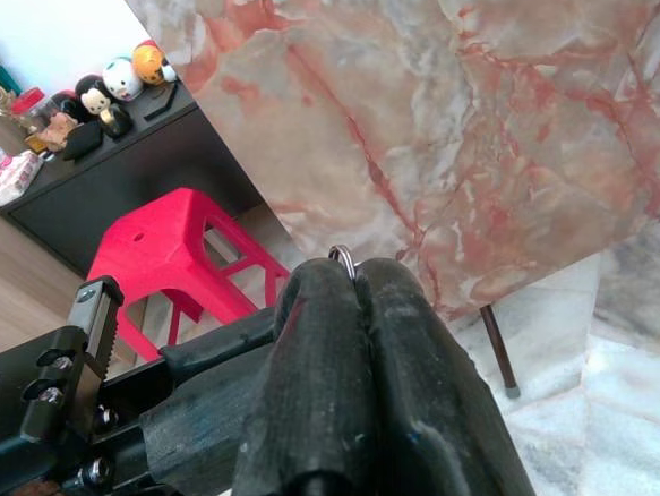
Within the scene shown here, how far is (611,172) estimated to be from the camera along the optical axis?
0.643 m

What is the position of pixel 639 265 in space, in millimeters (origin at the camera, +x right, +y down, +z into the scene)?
(614, 35, 904)

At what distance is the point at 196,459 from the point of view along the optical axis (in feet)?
0.334

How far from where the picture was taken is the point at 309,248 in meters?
0.634

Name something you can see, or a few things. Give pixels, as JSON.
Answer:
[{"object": "key ring", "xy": [340, 254]}]

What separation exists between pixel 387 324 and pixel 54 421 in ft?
0.249

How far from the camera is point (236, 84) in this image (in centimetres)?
49.7

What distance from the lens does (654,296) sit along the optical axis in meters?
0.855

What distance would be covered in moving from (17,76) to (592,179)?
5.086 feet

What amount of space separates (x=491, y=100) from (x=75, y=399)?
55.4 cm

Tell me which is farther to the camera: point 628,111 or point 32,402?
point 628,111

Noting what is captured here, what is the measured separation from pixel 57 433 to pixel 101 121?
1224mm

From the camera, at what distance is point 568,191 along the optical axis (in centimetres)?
64.9

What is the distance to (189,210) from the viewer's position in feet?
3.319

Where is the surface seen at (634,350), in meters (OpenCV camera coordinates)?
(0.544, 0.183, 0.814)

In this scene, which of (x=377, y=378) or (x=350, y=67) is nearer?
(x=377, y=378)

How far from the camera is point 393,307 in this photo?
7.3cm

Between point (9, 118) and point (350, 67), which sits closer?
point (350, 67)
